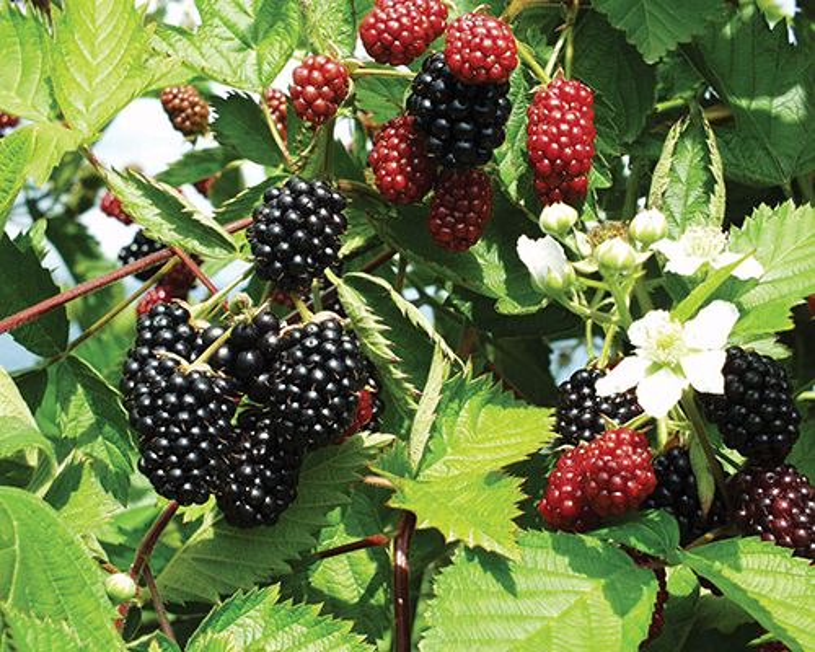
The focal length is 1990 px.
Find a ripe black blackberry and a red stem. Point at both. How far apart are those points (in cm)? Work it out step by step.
Ripe black blackberry: pixel (318, 382), depth ≈ 38.9 cm
Red stem: pixel (356, 546), depth ≈ 43.4 cm
Offset in the image plane ≈ 3.8 cm
Depth offset = 43.4 - 38.9 = 4.5 cm
Total distance = √(offset in the image plane² + depth offset²) = √(3.8² + 4.5²) = 5.9 cm
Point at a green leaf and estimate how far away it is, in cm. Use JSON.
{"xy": [268, 543], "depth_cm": 42.5}
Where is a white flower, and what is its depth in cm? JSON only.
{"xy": [674, 357], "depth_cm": 38.7}
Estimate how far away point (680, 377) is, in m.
0.392
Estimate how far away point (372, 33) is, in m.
0.422
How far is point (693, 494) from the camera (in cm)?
40.8
